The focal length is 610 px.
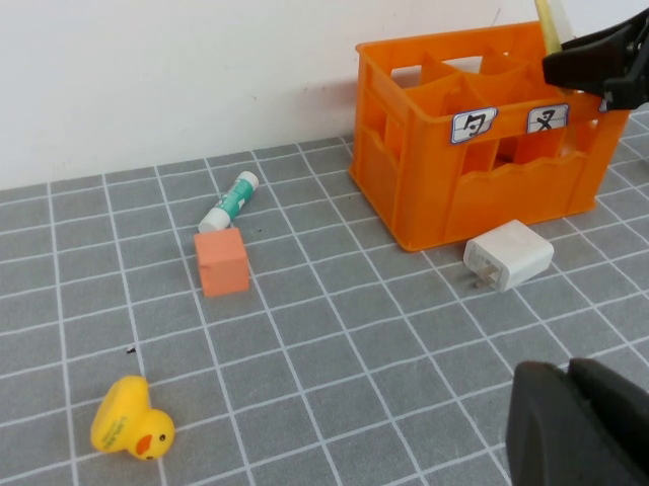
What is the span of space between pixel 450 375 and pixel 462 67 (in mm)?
351

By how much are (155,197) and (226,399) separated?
0.786ft

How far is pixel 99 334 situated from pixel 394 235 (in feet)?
0.847

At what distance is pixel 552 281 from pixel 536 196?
8.4 cm

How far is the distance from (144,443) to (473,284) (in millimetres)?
288

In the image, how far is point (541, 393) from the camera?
0.096 meters

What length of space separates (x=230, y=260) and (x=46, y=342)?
14.4 centimetres

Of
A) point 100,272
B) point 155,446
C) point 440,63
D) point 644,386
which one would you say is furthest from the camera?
point 440,63

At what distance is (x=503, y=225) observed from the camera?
54.8 centimetres

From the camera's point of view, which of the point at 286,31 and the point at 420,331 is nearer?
the point at 420,331

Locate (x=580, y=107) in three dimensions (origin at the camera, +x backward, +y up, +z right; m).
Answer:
(-0.502, 0.117, 0.211)

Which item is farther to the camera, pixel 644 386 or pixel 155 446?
pixel 644 386

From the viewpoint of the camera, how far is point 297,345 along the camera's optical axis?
453 mm

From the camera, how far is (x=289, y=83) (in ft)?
2.017

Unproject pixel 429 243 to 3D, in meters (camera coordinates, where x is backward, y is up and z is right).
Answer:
(-0.540, 0.006, 0.096)

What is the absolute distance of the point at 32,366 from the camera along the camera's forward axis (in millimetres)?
430

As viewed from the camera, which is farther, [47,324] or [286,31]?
[286,31]

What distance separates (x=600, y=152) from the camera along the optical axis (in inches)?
21.83

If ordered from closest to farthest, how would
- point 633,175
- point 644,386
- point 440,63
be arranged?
point 644,386 < point 440,63 < point 633,175

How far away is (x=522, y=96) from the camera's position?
57.6 centimetres

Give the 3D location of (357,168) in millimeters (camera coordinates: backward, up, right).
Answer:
(-591, 80, 35)

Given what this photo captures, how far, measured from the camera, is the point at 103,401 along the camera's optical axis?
15.00 inches

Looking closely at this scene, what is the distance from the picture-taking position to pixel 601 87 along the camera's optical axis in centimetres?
47.7
